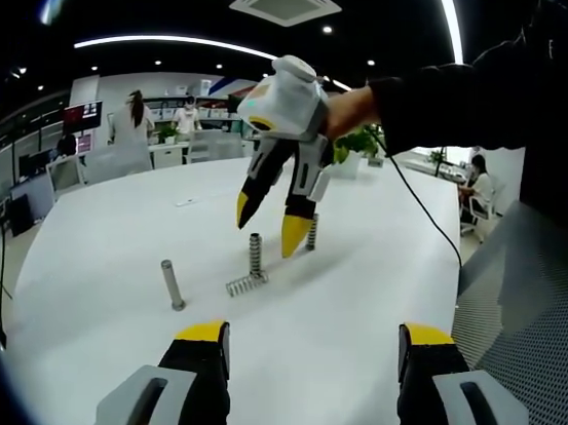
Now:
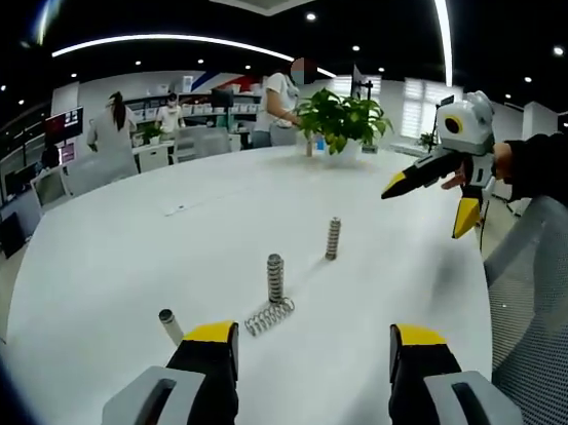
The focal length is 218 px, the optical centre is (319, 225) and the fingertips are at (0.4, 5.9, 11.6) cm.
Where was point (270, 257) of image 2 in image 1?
[252, 235]
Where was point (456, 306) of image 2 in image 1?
[420, 297]
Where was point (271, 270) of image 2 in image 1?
[252, 245]
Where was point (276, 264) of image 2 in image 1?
[256, 240]
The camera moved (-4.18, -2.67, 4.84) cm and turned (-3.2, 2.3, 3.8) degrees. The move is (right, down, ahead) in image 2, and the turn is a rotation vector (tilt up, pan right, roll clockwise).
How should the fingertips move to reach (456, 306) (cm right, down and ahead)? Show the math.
In image 1: (420, 297)
Lens distortion: too large to triangulate
Estimated depth ≈ 21.7 cm
Right of the camera ≈ 17.0 cm
Down from the camera ≈ 10.0 cm
From the fingertips = (right, down, depth) − fingertips = (17.0, 10.0, 21.7) − (0.4, 5.9, 11.6) = (16.6, 4.1, 10.1) cm
Is that point where the fingertips would close? no
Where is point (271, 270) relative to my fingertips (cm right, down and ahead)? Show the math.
In image 1: (252, 245)
Lens distortion: small
With the camera's turn undone = (252, 245) rotated by (3.2, -2.3, -3.8) degrees = (244, 238)
Shift in y = 238 − 270 = -32 px
Pixels from centre = 238 − 225 = 13 px
Depth = (focal length × move down − pixels from centre × move ahead) / shift = (218 × (-2.67) − 13 × 4.84) / (-32) = (-582.06 − 62.92) / (-32) = -644.98 / (-32) = 20.2 cm
Right of the camera = (x − centre x) × depth / focal length = (271 − 319) × 20.2 / 218 = -4.4 cm
Down from the camera = (y − centre y) × depth / focal length = (270 − 225) × 20.2 / 218 = 4.2 cm
From the fingertips = (right, down, depth) − fingertips = (-4.4, 4.2, 20.2) − (0.4, 5.9, 11.6) = (-4.8, -1.7, 8.6) cm
Is that point where the fingertips would close? no
